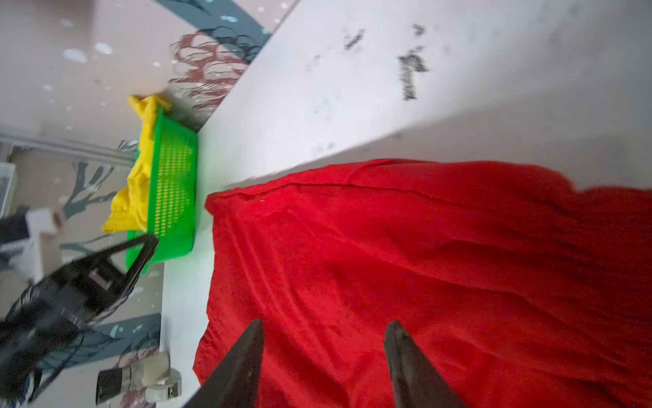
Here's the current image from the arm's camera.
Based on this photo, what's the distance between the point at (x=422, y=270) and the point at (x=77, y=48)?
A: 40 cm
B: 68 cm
B

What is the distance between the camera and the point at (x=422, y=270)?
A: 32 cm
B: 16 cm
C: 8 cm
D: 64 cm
B

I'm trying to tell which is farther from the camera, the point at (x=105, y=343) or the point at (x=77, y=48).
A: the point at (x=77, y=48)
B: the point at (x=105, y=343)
B

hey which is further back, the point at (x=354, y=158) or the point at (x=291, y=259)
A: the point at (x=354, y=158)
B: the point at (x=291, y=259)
B

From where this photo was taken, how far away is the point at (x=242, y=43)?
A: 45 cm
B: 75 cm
A

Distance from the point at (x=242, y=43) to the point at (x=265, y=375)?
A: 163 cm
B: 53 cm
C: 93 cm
B

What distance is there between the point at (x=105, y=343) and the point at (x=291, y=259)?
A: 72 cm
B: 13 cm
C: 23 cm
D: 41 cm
A

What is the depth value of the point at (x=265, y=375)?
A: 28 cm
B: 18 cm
A

